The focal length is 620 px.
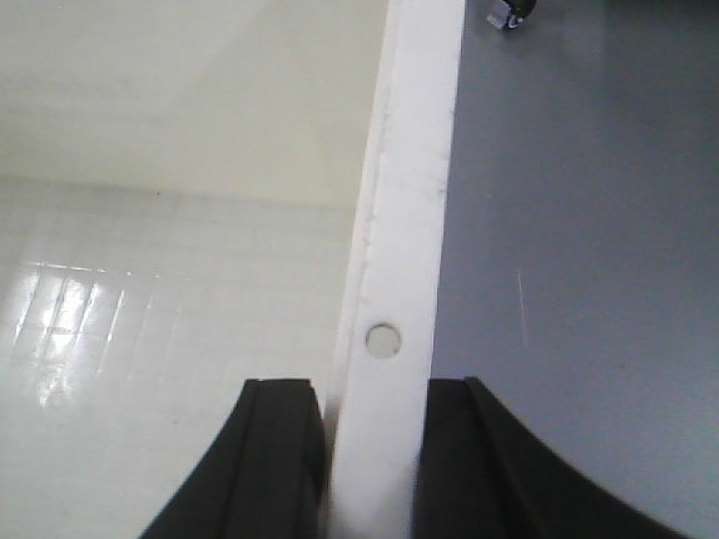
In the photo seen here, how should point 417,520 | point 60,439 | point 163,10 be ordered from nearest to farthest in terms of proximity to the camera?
point 417,520, point 163,10, point 60,439

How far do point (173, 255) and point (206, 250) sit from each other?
19mm

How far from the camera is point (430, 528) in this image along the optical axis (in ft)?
0.26

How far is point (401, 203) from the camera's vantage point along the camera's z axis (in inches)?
4.77

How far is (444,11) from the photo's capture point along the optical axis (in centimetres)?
14.6

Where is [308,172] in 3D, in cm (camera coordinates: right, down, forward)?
(-2.8, -5.3, 33.4)

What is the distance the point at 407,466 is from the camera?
3.80 inches

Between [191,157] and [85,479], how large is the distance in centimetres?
17.4

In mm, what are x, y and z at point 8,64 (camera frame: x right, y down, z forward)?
(-162, -95, 285)

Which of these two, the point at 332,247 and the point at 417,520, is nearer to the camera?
the point at 417,520

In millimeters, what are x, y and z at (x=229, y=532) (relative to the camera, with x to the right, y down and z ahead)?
(-16, 32, 76)

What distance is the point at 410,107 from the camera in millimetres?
131

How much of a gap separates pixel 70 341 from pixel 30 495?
79mm

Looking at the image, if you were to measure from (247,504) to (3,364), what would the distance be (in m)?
0.32

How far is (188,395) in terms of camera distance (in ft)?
1.07

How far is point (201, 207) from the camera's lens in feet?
1.20

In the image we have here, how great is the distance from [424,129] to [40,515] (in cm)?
29.1

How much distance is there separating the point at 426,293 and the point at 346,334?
0.054 ft

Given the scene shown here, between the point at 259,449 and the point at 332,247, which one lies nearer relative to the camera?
the point at 259,449

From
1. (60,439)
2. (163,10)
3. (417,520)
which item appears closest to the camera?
(417,520)

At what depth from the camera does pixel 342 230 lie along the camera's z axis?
14.56 inches

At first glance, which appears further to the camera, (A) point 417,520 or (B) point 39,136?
(B) point 39,136

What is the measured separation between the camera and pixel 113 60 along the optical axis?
274 millimetres
